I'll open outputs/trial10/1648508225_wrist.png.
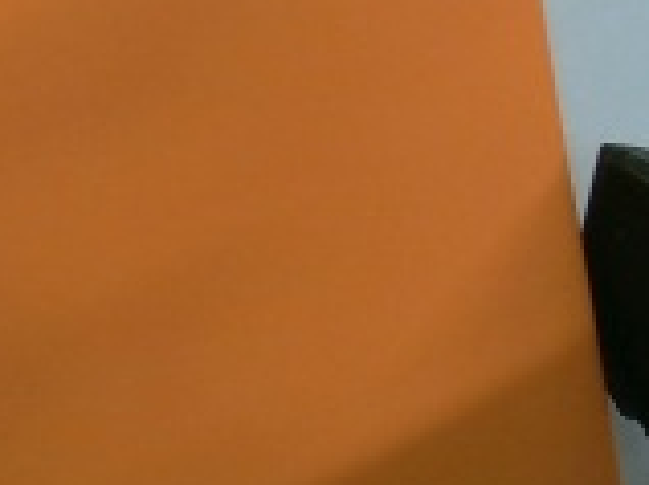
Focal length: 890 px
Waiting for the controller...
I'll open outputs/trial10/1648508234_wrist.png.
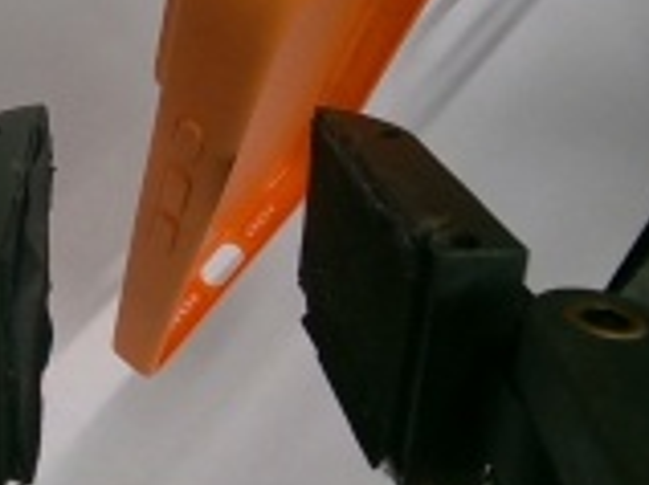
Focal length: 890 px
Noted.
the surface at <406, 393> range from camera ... 8.8 cm.
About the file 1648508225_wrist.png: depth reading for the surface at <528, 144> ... 9.5 cm.
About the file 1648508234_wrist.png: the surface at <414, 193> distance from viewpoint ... 9.2 cm.
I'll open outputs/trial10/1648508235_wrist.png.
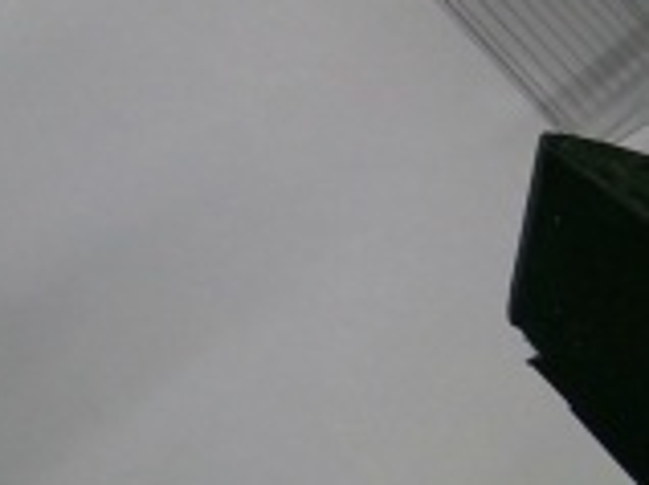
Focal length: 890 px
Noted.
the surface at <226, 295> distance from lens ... 24.6 cm.
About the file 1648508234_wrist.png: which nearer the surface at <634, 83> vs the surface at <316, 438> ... The surface at <316, 438>.
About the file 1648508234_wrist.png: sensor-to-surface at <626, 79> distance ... 37.3 cm.
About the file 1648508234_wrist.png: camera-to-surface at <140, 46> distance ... 26.0 cm.
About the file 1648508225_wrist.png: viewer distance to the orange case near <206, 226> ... 8.5 cm.
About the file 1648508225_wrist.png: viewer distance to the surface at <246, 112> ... 8.9 cm.
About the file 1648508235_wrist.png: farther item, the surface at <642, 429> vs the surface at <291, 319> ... The surface at <291, 319>.
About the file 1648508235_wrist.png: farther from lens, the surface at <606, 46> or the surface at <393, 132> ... The surface at <606, 46>.
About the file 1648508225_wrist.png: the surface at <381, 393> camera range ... 8.4 cm.
